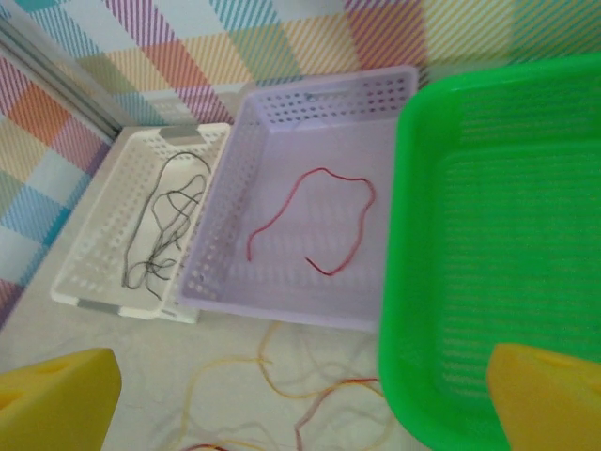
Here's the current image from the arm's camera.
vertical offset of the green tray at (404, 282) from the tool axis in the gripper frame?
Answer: Down: 126 millimeters.
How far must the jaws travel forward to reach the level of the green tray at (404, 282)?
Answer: 218 millimeters.
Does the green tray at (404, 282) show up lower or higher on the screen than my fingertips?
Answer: Higher.
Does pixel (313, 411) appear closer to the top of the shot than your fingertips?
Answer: No.
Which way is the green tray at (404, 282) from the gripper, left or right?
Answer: Right.
